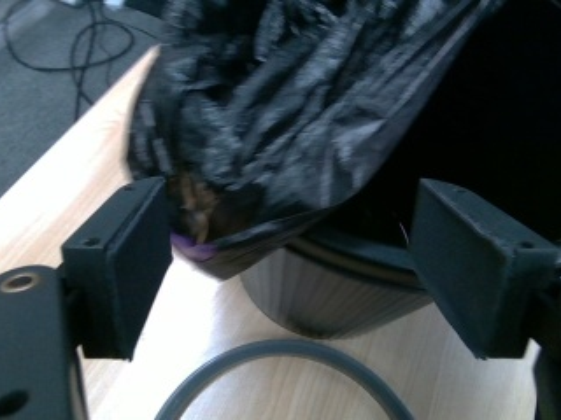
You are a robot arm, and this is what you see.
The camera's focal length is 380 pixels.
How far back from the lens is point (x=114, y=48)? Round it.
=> 148 centimetres.
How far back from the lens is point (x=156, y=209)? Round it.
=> 10 centimetres.
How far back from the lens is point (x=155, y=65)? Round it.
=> 18 centimetres.
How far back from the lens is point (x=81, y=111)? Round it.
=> 132 centimetres.
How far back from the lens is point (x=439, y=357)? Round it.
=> 38 centimetres.
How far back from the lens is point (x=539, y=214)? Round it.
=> 23 centimetres.
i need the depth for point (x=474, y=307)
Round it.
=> 8 centimetres.
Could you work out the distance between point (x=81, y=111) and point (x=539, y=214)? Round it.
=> 143 centimetres.
